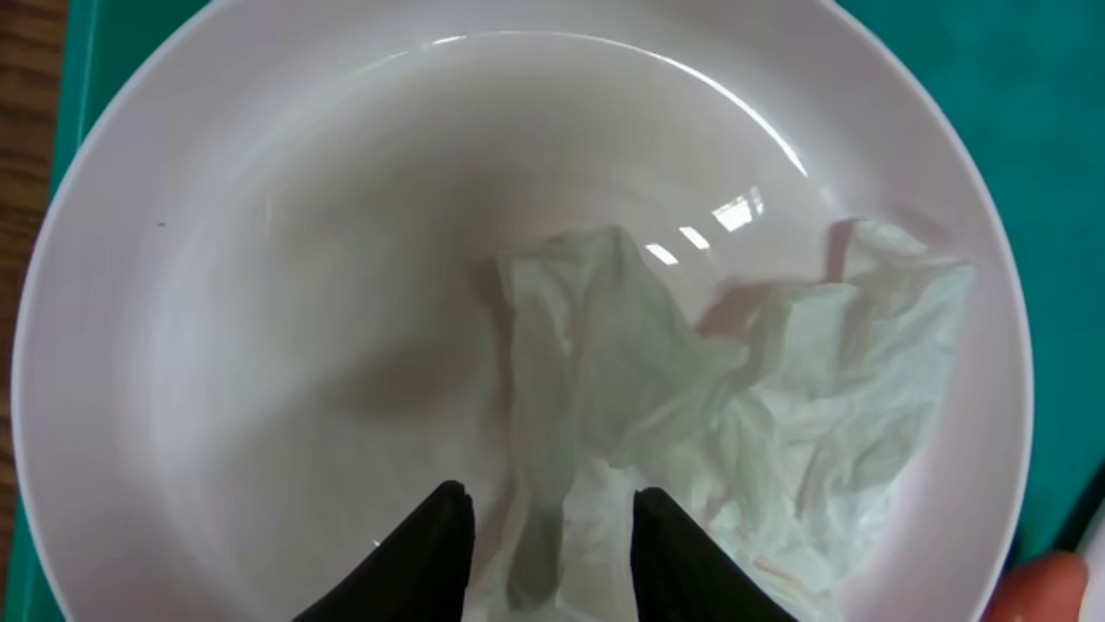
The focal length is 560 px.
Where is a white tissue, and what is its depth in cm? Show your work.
Position in the image: (772, 422)
Opposite edges: (511, 421), (933, 421)
Size in the image = 933 - 511 = 422 px
Physical size: about 8.1 cm
Distance = focal length * physical size / size in the image = 560 * 8.1 / 422 = 10.7 cm
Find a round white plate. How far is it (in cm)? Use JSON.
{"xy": [342, 144], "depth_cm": 11.2}
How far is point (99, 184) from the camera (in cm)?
9.8
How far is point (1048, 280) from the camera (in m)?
0.121
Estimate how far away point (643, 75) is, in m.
0.108
